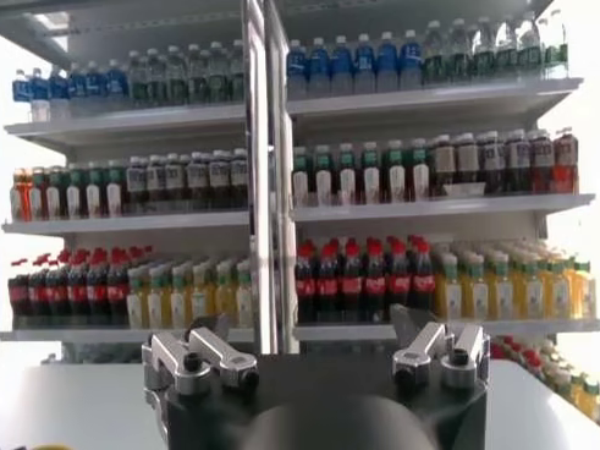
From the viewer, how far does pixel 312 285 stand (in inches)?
48.65

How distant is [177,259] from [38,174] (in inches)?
21.90

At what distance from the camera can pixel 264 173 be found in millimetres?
1142

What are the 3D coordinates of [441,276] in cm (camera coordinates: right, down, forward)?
(42.0, 15.4, 119.6)

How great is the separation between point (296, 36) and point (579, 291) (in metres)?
1.336

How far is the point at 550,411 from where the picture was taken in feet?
1.640

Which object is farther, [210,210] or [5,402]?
[210,210]

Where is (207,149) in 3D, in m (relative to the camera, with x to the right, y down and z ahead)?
(-0.364, -0.294, 1.597)

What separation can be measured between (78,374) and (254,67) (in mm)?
873

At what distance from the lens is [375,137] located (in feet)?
4.959

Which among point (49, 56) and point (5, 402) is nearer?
point (5, 402)

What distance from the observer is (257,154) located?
1.129m

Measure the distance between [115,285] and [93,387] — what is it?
725 mm

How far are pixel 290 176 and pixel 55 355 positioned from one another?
1.157 metres

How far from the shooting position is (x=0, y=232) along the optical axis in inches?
82.51

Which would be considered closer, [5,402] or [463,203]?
[5,402]

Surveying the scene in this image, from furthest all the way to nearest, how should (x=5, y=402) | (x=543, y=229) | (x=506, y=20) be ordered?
(x=543, y=229) → (x=506, y=20) → (x=5, y=402)

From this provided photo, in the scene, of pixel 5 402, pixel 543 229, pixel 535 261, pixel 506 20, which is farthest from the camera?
pixel 543 229

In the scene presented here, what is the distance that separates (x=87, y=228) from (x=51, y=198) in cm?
18.4

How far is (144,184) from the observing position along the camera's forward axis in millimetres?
1359

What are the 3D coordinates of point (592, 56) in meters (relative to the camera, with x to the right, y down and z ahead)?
(0.908, -0.522, 1.249)

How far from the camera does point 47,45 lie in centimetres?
163.5

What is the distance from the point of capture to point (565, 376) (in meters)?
1.125
